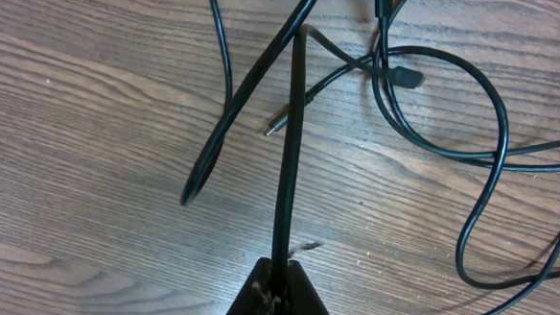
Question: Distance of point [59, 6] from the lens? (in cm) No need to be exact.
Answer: 21 centimetres from the camera.

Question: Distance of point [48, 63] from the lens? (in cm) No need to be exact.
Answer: 22 centimetres from the camera.

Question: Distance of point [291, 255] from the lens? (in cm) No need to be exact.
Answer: 25 centimetres from the camera.

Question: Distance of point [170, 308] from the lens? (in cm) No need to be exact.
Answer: 26 centimetres from the camera.

